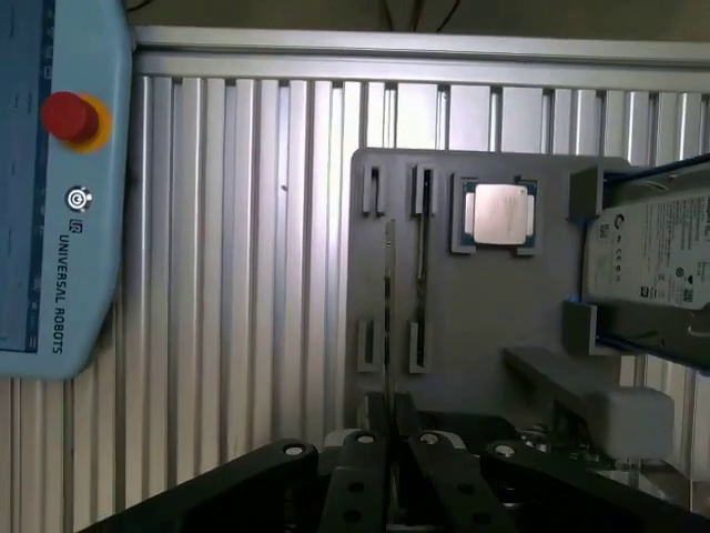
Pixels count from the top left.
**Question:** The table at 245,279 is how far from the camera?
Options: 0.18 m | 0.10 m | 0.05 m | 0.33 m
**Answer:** 0.33 m

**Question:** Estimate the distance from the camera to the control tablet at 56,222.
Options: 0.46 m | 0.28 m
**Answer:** 0.28 m

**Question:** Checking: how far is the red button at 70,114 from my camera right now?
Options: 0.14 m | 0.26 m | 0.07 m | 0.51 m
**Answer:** 0.26 m

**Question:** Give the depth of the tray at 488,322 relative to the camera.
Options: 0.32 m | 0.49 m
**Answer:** 0.32 m

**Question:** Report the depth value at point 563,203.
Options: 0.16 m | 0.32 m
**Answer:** 0.32 m

